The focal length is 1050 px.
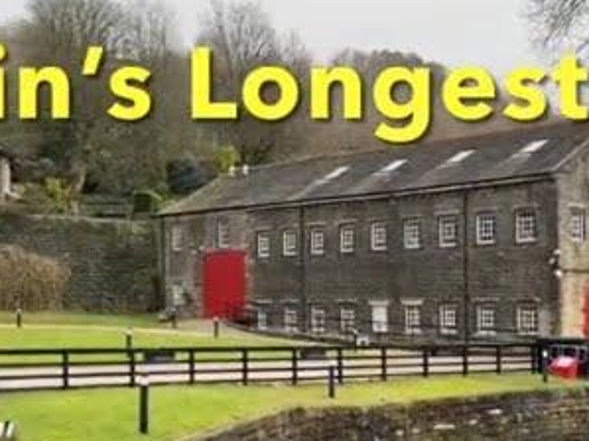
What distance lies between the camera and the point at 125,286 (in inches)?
1665

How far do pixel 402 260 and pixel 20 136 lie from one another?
27.4 metres

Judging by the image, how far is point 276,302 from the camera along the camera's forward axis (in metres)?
37.1

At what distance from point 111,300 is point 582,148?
20.5 metres

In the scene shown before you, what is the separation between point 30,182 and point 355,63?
55.8 feet

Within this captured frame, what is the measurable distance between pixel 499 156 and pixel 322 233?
6791 mm

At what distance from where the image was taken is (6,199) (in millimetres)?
46944

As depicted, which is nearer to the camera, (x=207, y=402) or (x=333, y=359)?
(x=207, y=402)

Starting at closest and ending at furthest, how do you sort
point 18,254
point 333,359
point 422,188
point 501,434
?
point 501,434 < point 333,359 < point 422,188 < point 18,254

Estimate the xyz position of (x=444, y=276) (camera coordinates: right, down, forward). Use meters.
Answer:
(4.50, 1.69, 31.37)

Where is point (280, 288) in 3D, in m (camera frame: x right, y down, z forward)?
(-0.49, 2.41, 36.93)

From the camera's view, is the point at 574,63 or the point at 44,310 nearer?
the point at 574,63

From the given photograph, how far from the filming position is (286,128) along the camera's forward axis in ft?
186

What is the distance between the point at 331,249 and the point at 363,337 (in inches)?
143

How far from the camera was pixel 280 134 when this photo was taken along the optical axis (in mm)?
56645

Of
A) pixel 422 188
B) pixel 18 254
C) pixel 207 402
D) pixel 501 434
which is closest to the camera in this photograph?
pixel 207 402

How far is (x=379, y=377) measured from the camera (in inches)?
870

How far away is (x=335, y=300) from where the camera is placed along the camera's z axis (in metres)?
34.8

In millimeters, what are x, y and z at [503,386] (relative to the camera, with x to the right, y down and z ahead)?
(4520, 3600, 22435)

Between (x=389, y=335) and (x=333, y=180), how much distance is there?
707cm

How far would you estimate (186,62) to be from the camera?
175 feet

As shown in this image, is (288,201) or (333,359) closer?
(333,359)

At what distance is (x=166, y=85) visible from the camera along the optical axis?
2046 inches
